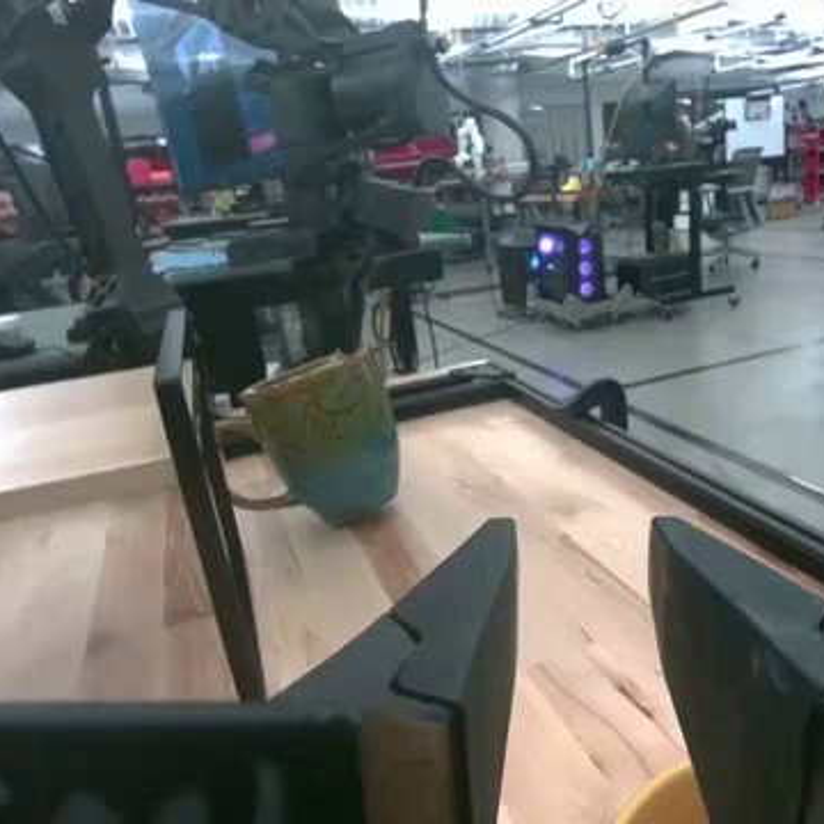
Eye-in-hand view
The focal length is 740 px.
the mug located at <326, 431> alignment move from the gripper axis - Left: 0.133 meters, down: 0.128 meters.
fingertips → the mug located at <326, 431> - 0.405 meters.
